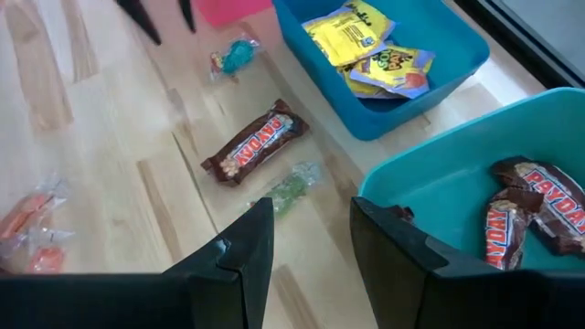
Q: Which sits further from the lens, the spot at pixel [326, 44] or the spot at pixel [307, 40]?
Options: the spot at pixel [307, 40] | the spot at pixel [326, 44]
A: the spot at pixel [326, 44]
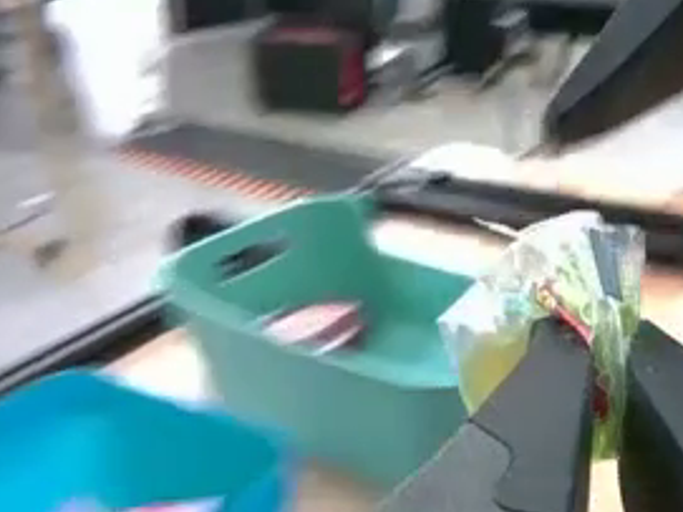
Q: Which sits further from the lens, the spot at pixel [502, 61] or the spot at pixel [165, 197]?
Options: the spot at pixel [502, 61] | the spot at pixel [165, 197]
A: the spot at pixel [502, 61]
